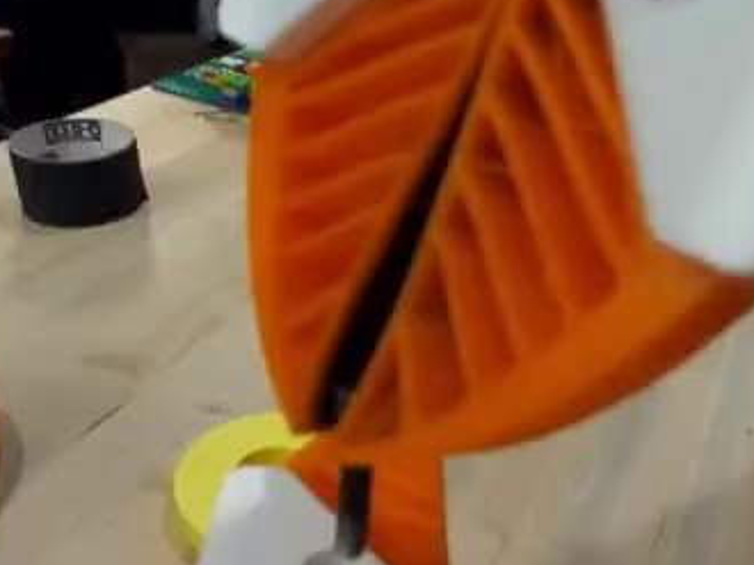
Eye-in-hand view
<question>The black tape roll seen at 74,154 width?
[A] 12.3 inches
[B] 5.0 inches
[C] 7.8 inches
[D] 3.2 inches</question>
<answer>D</answer>
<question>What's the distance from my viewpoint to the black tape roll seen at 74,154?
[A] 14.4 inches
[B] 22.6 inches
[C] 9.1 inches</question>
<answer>B</answer>
